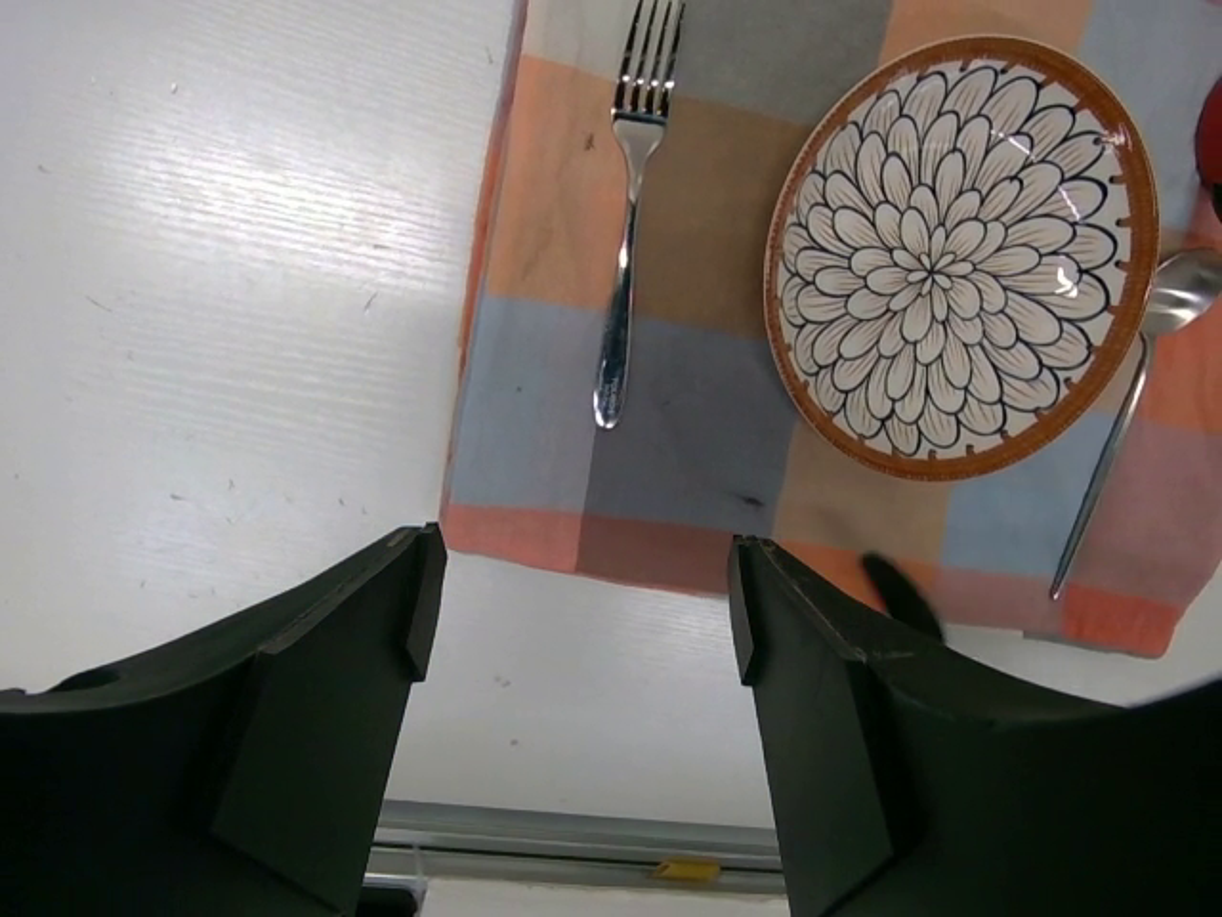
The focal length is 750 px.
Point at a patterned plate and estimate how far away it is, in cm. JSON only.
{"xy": [965, 234], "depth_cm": 37.8}
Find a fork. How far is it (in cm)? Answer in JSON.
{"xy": [646, 75], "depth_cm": 33.6}
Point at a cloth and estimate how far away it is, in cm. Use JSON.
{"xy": [711, 457], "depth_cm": 39.1}
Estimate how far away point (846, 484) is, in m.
0.407
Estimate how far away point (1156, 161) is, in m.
0.390
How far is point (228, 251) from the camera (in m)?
0.332
